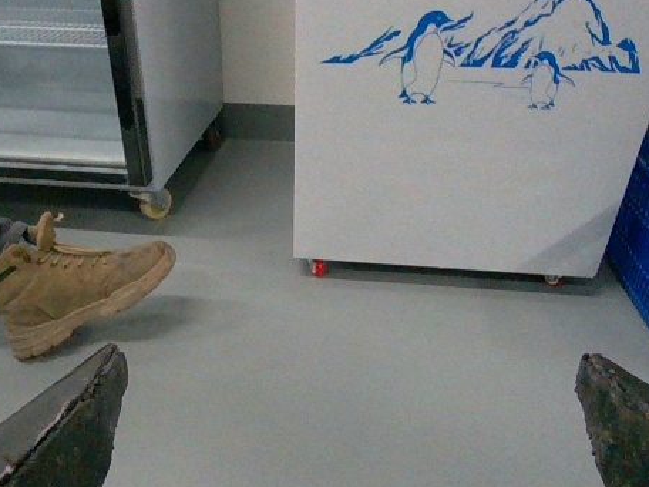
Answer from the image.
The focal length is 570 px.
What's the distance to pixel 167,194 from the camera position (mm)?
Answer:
Roughly 1100mm
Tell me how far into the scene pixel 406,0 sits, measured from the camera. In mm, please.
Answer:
Roughly 727mm
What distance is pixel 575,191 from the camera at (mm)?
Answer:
Roughly 845mm
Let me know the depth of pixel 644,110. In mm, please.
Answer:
Roughly 779mm
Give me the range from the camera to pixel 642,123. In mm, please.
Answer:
Roughly 789mm
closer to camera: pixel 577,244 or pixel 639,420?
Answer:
Pixel 639,420
